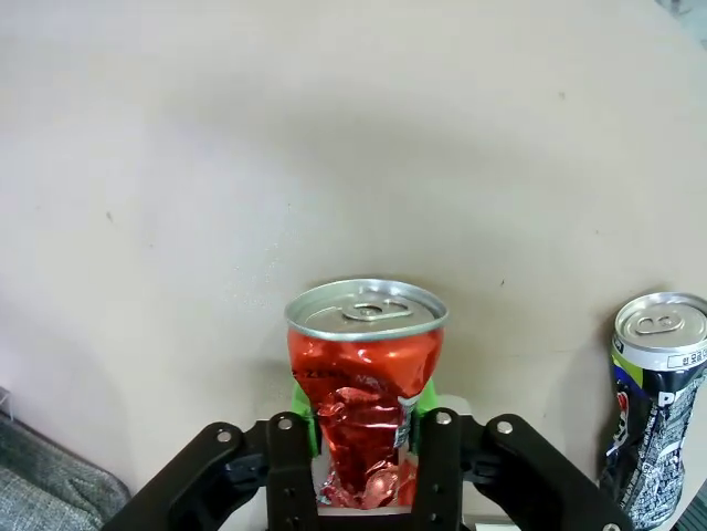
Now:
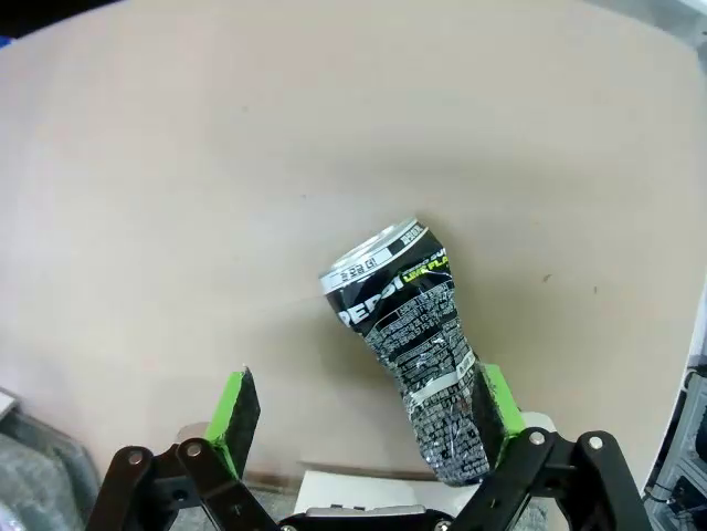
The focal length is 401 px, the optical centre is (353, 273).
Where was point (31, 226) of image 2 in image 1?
[95, 123]
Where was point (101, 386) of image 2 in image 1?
[187, 417]
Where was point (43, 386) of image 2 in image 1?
[57, 392]
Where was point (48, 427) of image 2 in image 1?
[52, 446]
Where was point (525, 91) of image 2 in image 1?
out of view
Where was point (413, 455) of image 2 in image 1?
hidden
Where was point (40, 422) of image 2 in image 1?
[37, 435]
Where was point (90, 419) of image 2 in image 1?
[145, 455]
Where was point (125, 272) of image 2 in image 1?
[304, 258]
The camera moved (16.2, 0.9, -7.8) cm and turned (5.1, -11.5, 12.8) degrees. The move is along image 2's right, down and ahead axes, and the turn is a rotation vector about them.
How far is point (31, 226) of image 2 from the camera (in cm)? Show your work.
Same point in image 1: (95, 123)
Lens distortion: too large to triangulate
Estimated depth: about 23.9 cm
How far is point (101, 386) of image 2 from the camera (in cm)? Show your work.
Same point in image 1: (187, 417)
Lens distortion: too large to triangulate
Estimated depth: about 24.7 cm
